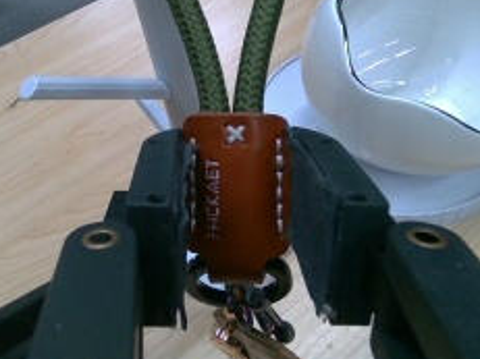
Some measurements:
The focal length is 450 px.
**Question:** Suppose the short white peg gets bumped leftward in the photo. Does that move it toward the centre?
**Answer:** No

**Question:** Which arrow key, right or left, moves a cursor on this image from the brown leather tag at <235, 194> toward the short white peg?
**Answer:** Left

